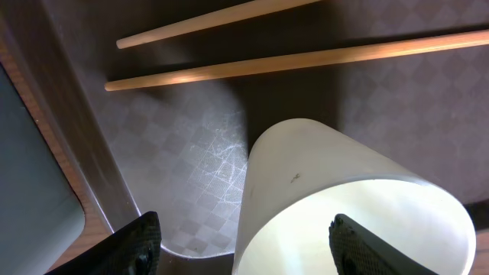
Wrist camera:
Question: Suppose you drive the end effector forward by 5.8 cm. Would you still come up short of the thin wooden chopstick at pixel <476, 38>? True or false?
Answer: True

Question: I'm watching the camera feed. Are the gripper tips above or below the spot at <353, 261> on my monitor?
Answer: In the picture, the gripper tips are above the spot at <353, 261>.

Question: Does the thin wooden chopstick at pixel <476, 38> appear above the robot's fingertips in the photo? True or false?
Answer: True.

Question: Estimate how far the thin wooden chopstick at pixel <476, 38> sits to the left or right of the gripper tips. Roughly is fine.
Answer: Around 13 cm to the right.

